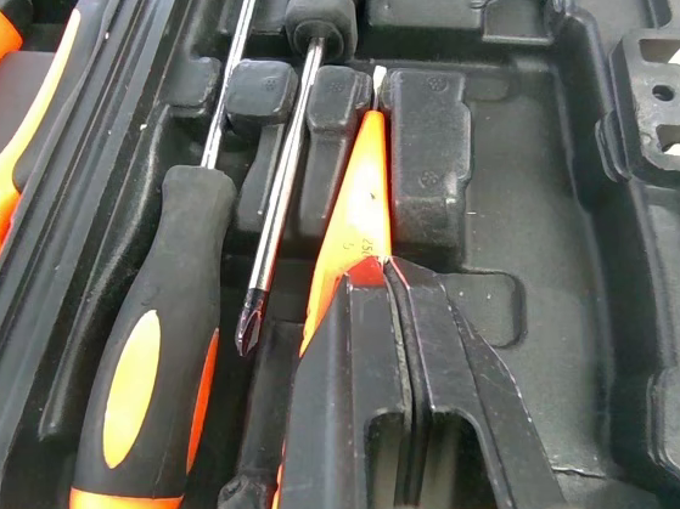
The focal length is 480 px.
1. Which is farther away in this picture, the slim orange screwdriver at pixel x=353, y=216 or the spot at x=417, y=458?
The slim orange screwdriver at pixel x=353, y=216 lies farther out.
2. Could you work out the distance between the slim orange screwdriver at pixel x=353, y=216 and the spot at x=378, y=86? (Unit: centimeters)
About 3.8 cm apart.
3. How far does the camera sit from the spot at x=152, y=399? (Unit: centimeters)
It's roughly 10.0 cm from the lens.
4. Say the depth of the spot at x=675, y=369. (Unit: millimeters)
95 mm from the camera.
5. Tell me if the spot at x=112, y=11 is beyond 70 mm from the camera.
yes
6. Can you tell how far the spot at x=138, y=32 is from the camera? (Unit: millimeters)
Looks like 140 mm.
